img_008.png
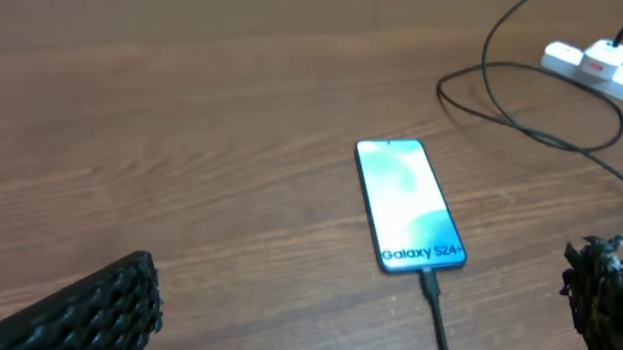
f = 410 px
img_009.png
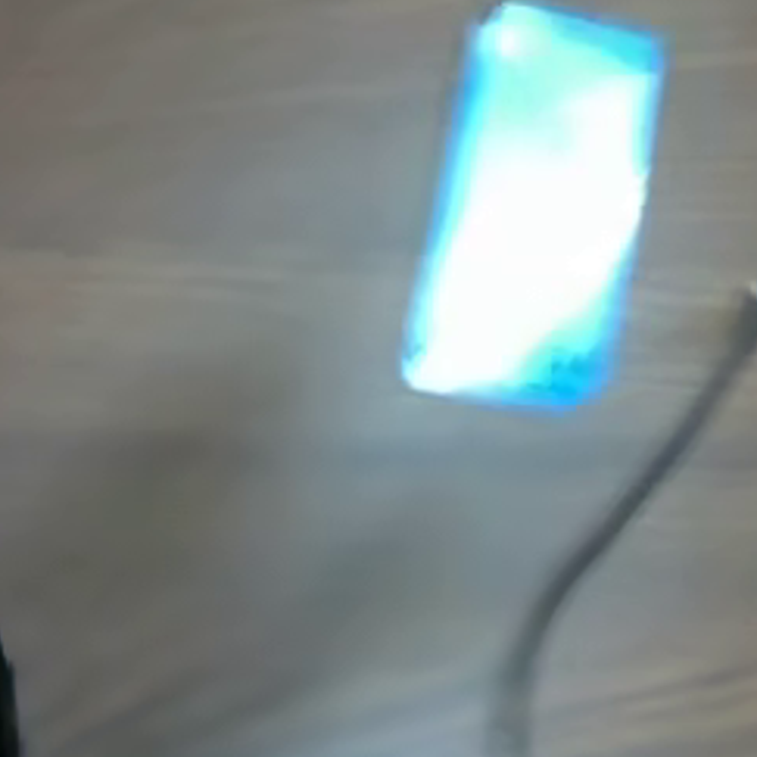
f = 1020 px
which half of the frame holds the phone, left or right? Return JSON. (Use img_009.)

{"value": "right"}

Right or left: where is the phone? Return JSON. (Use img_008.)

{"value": "right"}

